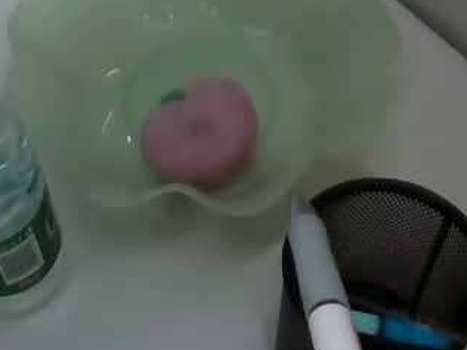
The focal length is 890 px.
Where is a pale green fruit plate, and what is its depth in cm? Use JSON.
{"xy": [173, 0], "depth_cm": 57.2}
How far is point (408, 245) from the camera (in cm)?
40.9
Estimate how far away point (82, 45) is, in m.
0.552
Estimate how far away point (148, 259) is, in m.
0.483
